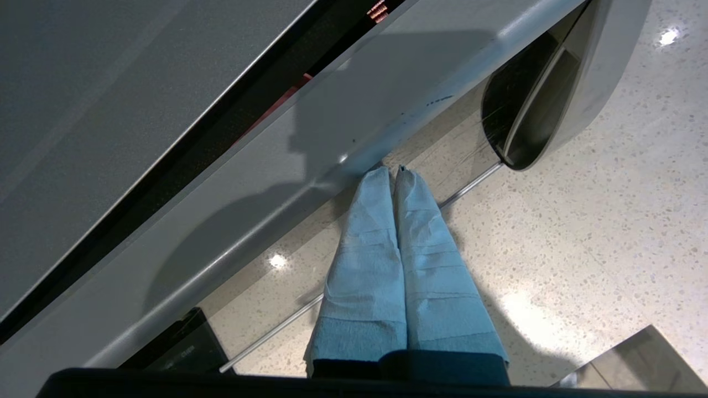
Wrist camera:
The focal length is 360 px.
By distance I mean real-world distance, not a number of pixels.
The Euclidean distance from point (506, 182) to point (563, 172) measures 53 mm.
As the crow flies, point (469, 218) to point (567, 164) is 107 mm.
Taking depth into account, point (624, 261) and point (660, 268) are 28 mm apart.
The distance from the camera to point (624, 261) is 319 mm.
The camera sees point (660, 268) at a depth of 311 mm.
